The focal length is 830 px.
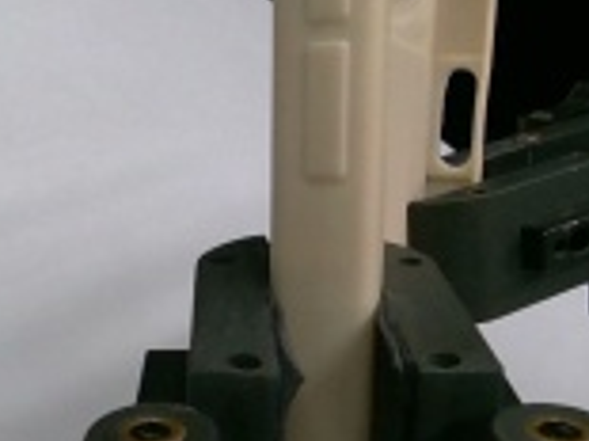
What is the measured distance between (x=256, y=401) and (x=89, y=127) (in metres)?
0.310

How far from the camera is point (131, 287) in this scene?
11.96 inches

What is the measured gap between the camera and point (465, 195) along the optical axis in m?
0.148

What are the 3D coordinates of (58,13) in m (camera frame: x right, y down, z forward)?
(-0.123, -0.106, 0.436)

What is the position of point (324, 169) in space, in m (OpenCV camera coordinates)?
(0.003, -0.005, 0.089)

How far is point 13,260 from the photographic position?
0.934 feet

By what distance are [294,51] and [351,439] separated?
0.042 meters

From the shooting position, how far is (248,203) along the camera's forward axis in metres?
0.386

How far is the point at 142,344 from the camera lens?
0.285 metres

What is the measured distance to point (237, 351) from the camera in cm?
8.1

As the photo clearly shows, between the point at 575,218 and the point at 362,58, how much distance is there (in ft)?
0.265

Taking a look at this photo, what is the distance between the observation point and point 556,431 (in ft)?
0.245

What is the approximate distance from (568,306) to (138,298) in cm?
27.4

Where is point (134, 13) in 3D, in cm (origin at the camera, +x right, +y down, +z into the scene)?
(-9.1, -11.6, 47.9)

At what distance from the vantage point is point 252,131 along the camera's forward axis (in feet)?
1.451

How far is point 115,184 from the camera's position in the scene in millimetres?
348
